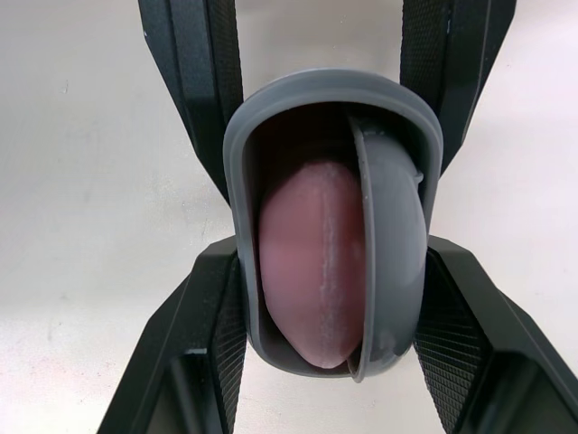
Grasp planning: width of the pink soap bar? (in meters)

roughly 0.020 metres

Can u tell how long the pink soap bar is
(in meters)

roughly 0.039 metres

Please report the distance between the lens and the pink soap bar. (in meters)

roughly 0.060 metres

